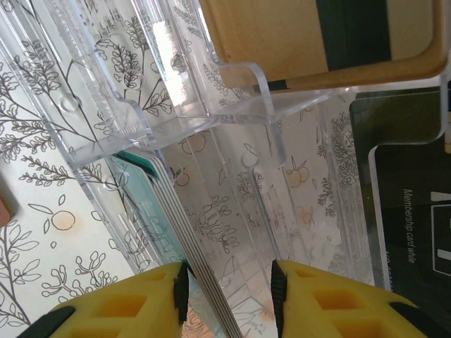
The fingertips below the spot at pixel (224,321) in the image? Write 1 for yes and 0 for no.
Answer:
0
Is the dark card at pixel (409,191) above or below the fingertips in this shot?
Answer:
above
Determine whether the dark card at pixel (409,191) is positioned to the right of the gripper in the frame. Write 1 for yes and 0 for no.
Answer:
1
